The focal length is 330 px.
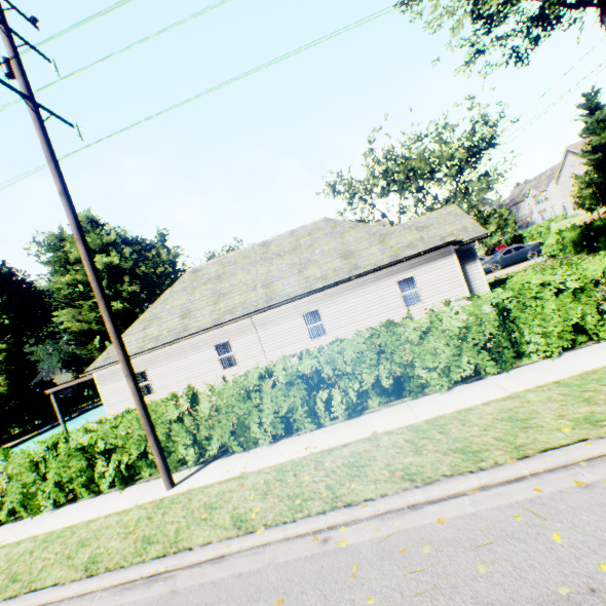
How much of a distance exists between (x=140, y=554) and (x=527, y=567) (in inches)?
210

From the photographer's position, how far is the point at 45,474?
860 centimetres

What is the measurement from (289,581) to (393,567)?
4.05ft

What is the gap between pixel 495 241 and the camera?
3685cm

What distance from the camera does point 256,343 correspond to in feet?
56.6

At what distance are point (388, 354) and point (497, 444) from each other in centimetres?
288

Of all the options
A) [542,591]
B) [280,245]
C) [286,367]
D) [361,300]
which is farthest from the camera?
[280,245]

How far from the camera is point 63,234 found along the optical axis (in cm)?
4519

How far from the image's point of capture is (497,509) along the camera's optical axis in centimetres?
373

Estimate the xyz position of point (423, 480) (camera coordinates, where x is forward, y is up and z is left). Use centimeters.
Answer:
(450, -245, -167)

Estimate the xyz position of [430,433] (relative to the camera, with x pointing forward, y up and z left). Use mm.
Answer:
(5645, -2267, -2213)

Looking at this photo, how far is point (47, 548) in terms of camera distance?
6371 millimetres

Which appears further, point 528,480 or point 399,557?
point 528,480

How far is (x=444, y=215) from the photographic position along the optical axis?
710 inches

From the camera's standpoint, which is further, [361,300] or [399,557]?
[361,300]

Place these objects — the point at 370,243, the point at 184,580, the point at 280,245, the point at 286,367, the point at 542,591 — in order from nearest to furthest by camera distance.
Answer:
1. the point at 542,591
2. the point at 184,580
3. the point at 286,367
4. the point at 370,243
5. the point at 280,245

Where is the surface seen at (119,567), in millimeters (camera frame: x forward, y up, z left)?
(4952, -4046, 2804)

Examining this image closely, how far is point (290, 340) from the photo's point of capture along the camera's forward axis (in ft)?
56.0

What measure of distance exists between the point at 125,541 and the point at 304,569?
3703mm

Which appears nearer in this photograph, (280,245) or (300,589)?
(300,589)

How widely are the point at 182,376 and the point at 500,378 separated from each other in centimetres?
1544

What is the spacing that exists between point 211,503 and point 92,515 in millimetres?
3471

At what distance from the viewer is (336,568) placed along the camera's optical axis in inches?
146
